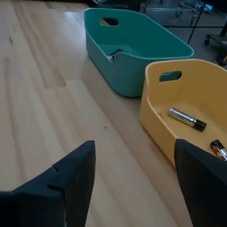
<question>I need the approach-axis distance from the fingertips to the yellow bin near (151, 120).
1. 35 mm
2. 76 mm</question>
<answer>2. 76 mm</answer>
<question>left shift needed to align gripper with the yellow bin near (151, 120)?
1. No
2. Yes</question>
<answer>1. No</answer>
